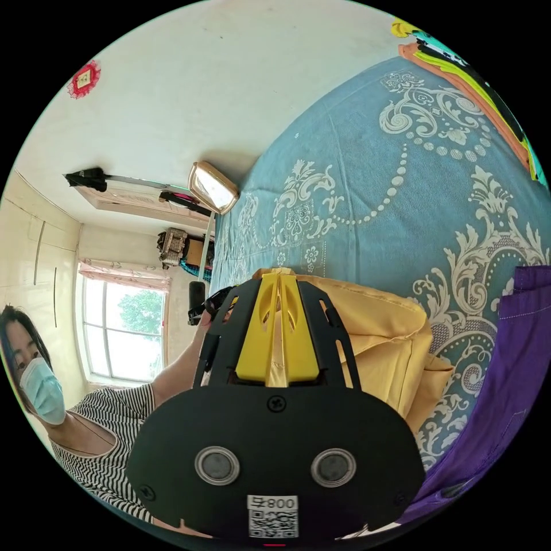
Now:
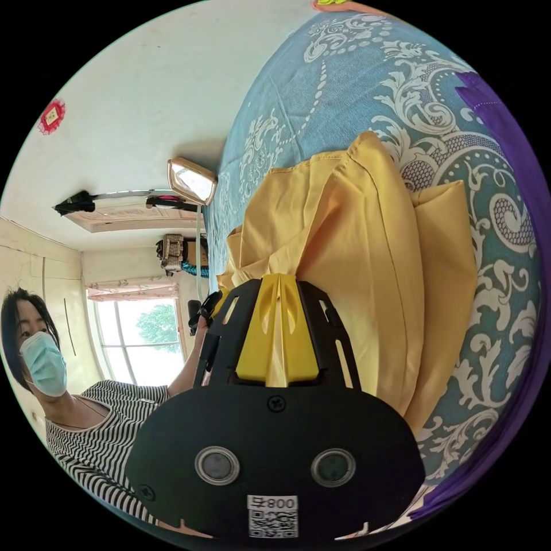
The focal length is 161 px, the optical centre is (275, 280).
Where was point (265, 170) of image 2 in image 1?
[309, 231]
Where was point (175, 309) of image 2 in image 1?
[164, 302]
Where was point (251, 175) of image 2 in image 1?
[289, 224]
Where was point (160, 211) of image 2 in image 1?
[171, 206]
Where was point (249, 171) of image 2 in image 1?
[287, 217]
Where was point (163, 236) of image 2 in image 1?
[167, 228]
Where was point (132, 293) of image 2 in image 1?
[123, 277]
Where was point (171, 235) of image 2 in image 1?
[176, 230]
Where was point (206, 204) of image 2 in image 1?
[221, 214]
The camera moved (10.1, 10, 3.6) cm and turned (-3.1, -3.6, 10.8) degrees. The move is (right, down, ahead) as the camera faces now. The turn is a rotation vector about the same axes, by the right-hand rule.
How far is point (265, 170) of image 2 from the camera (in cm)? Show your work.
Match in image 1: (309, 231)
Lens distortion: too large to triangulate
Depth: about 31.5 cm
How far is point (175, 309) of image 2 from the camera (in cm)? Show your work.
Match in image 1: (164, 302)
Lens distortion: too large to triangulate
Depth: about 313.7 cm
